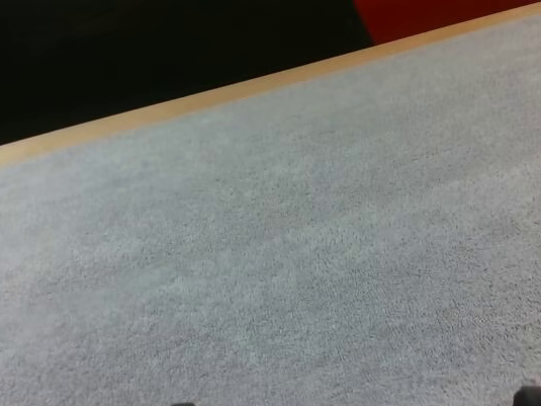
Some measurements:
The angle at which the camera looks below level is 37 deg.
